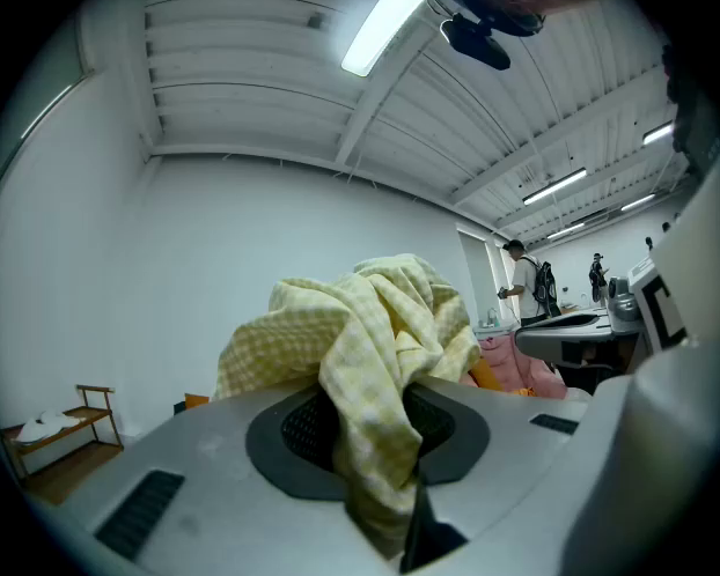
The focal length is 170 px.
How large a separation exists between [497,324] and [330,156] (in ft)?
9.429

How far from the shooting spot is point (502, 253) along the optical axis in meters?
3.574

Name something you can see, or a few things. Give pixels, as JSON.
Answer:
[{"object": "cloth", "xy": [367, 336]}]

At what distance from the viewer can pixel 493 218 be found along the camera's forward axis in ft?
9.712

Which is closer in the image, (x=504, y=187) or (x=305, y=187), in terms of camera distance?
(x=305, y=187)

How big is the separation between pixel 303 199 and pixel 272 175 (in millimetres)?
377

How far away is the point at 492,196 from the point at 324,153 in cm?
269.6

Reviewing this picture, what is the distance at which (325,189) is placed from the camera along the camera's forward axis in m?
1.518

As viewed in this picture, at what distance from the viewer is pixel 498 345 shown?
104.7cm

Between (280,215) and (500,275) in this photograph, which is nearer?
(280,215)

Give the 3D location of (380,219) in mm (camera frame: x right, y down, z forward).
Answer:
(214, -726, 1754)

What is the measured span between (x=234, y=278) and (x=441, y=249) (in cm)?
227.9

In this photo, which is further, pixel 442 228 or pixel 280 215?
pixel 442 228

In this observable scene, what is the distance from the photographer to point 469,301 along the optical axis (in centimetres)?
223.0

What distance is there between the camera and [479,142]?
1366 millimetres

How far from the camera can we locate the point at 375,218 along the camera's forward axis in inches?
68.04

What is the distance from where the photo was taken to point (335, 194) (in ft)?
5.098

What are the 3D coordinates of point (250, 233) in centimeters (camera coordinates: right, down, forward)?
(-81.3, -40.8, 114.0)
